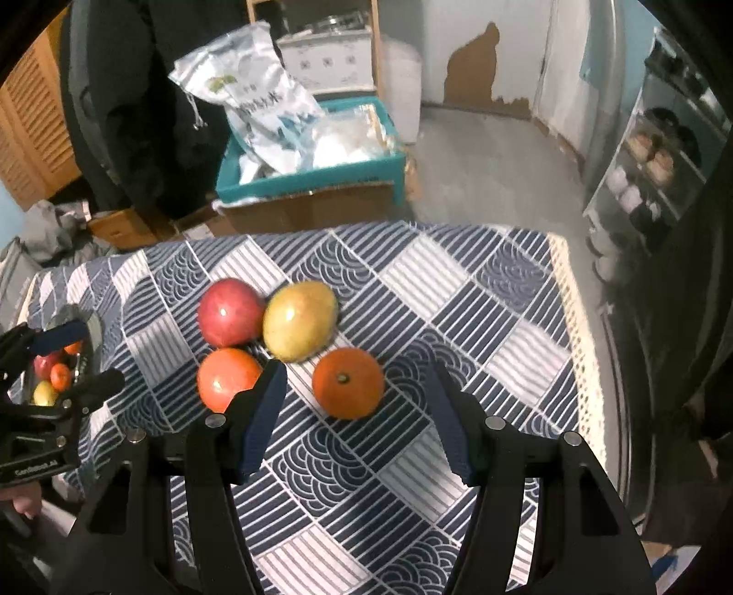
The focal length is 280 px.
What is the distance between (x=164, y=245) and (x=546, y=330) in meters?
0.51

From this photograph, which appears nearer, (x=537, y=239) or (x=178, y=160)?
(x=537, y=239)

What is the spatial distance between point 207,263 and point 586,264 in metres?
1.06

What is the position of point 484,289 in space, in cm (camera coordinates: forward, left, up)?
(29.0, -14.4, 0.7)

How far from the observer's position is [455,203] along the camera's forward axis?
2.854 feet

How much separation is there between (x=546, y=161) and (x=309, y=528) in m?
1.51

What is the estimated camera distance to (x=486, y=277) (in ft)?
0.96

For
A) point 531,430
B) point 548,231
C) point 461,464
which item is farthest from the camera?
point 548,231

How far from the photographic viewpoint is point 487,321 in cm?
27.4

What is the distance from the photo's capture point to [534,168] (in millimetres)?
972

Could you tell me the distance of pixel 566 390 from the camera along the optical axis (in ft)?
0.69

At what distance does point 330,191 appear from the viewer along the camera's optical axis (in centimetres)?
48.0

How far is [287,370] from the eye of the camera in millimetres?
277

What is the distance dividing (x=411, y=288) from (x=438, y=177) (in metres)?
0.81

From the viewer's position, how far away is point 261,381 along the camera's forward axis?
97 mm

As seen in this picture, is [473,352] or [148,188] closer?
[473,352]

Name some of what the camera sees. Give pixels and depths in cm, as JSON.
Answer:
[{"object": "cardboard box", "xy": [316, 208], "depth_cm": 51.5}, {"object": "printed white bag", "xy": [257, 99], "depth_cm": 43.2}, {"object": "teal crate", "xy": [312, 179], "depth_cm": 45.3}]

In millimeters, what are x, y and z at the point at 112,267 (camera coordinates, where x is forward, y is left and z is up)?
(340, 401, 46)
